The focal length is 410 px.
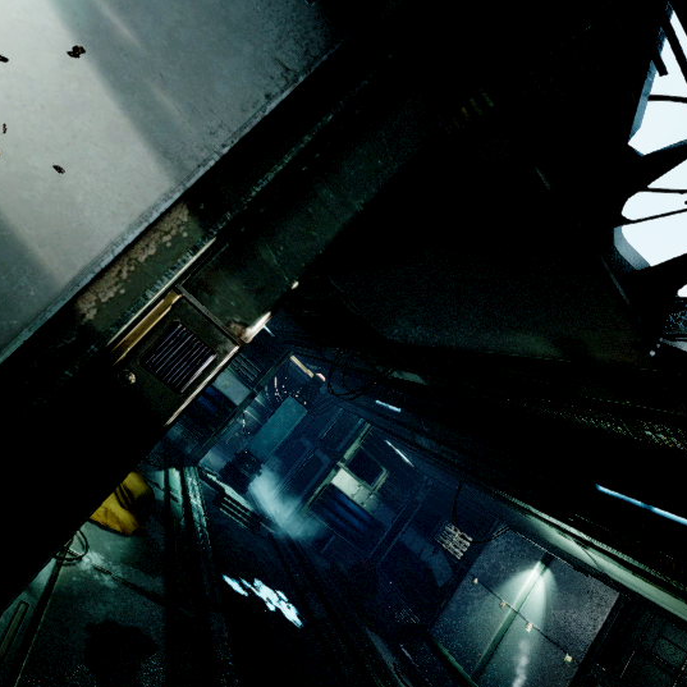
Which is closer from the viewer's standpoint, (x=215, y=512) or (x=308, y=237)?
(x=308, y=237)

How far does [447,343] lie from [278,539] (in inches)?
403

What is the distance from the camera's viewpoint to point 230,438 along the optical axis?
1560cm

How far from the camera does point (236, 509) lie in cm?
1158

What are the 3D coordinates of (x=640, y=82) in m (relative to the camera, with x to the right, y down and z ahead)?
(1.26, -1.11, 1.78)

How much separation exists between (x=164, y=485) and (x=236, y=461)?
5119 mm

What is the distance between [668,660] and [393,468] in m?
8.19

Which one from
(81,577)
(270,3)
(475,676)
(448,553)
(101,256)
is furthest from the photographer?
(448,553)

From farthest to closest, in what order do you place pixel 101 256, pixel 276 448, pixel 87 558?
pixel 276 448, pixel 87 558, pixel 101 256

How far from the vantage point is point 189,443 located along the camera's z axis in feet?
38.1

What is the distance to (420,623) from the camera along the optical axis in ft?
37.6

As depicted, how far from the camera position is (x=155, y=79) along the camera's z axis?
1.26m

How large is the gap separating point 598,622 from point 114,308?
11.5m

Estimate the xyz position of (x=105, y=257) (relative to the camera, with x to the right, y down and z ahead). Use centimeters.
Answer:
(-73, -26, 123)

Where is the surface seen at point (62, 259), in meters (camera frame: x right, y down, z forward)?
(-0.83, -0.25, 1.19)

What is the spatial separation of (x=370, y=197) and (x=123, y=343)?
1.02 m

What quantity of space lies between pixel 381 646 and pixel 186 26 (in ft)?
39.7

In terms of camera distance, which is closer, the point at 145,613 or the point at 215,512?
the point at 145,613

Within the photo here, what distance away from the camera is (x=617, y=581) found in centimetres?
829

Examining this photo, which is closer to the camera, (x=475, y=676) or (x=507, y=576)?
(x=475, y=676)

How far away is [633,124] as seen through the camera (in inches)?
76.5

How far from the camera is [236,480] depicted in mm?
13170

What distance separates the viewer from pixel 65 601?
381cm
